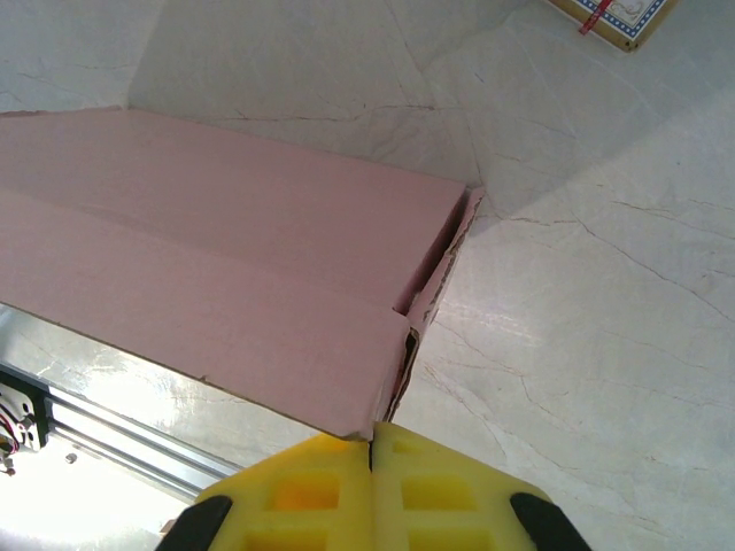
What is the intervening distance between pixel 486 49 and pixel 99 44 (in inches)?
8.05

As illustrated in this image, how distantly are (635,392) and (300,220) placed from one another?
0.618 ft

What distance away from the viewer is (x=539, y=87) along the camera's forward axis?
7.26 inches

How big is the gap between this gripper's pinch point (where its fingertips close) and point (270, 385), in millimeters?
26

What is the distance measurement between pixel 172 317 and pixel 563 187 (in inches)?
6.69

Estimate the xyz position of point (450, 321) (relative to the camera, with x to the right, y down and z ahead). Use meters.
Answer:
(0.047, 0.024, 0.238)

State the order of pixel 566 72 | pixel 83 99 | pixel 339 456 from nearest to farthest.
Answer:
pixel 339 456, pixel 566 72, pixel 83 99

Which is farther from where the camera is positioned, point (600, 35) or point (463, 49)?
point (463, 49)

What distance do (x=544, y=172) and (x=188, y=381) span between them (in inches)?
10.59

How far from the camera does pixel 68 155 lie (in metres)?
0.159

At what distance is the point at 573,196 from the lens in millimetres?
196

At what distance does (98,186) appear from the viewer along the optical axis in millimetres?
141

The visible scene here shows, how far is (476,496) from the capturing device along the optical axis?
6.5cm

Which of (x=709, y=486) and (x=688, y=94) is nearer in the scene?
(x=688, y=94)

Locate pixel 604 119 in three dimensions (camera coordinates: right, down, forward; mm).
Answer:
(98, -64, 181)

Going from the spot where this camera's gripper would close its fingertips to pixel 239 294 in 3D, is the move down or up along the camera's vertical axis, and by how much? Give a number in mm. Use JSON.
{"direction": "up", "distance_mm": 31}

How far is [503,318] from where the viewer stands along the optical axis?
228 mm

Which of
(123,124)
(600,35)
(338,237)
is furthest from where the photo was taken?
(123,124)

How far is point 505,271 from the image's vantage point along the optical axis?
218 millimetres

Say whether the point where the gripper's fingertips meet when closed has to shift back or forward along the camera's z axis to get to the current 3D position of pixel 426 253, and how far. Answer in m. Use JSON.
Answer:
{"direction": "forward", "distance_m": 0.038}

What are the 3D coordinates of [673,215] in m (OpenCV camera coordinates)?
(0.130, -0.026, 0.186)

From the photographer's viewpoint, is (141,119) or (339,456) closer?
(339,456)

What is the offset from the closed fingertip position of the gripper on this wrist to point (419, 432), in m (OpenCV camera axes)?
(0.033, 0.059, 0.180)

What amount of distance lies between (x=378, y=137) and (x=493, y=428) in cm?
17.2

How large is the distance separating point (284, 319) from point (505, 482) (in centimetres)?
5.3

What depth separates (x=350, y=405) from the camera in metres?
0.080

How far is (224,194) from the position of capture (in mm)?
152
